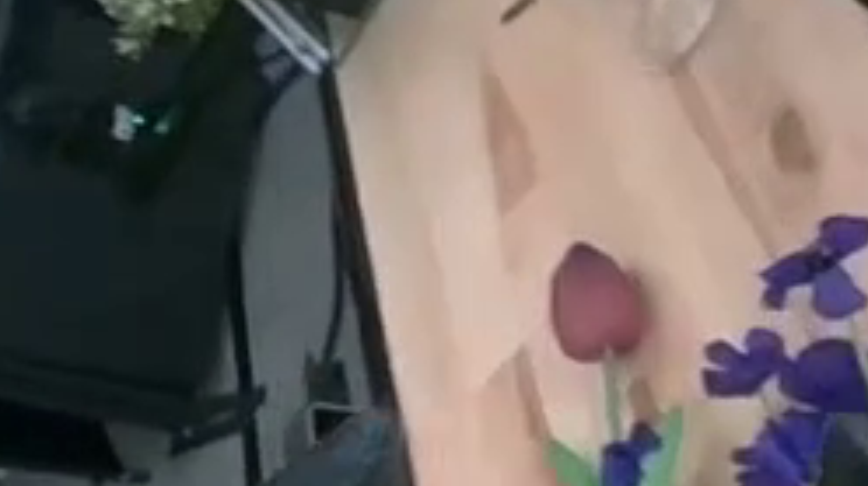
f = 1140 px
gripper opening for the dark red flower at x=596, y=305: 3.8 cm
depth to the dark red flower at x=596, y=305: 45.6 cm
